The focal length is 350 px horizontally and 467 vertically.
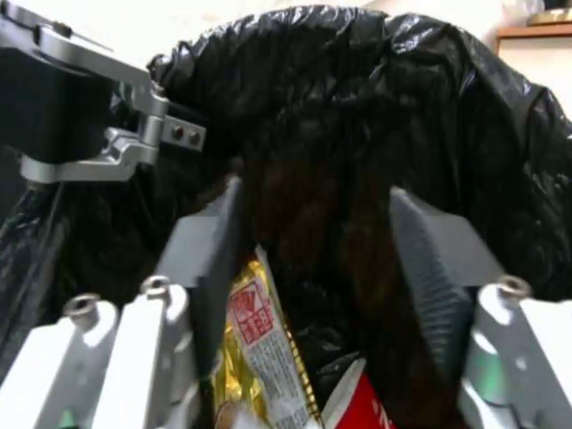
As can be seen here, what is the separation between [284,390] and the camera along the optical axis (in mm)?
208

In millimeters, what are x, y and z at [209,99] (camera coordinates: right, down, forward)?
(-37, -41, 169)

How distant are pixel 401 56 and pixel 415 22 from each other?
0.012 meters

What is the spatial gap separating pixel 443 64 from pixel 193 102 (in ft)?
0.381

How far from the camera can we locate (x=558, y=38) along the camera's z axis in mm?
669

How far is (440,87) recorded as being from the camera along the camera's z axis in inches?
6.35

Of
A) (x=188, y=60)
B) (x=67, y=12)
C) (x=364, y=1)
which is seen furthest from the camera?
(x=364, y=1)

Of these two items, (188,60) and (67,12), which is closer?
(188,60)

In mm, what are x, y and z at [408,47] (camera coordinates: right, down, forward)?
(56, -58, 161)

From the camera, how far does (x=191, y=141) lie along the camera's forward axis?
171 millimetres

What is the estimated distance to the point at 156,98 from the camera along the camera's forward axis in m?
0.154

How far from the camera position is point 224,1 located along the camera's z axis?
1.619 ft

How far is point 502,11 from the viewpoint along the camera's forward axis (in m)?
0.768

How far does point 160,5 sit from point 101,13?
70 mm

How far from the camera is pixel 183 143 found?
16.9cm

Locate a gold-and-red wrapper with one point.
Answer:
[256,352]

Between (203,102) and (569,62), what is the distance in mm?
782
